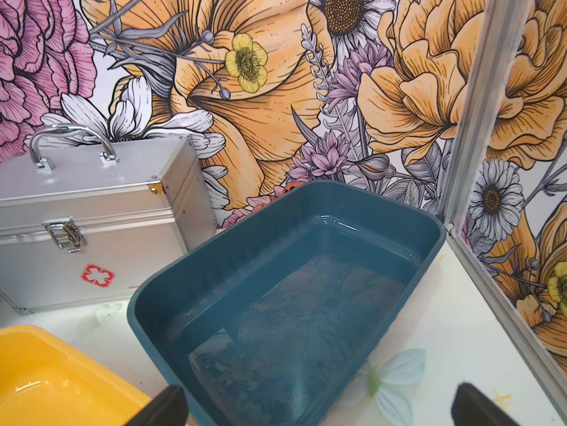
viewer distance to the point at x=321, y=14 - 15.3 inches
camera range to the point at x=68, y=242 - 14.4 inches
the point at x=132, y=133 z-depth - 18.8 inches
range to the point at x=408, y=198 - 20.6 inches
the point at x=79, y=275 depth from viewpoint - 15.7 inches
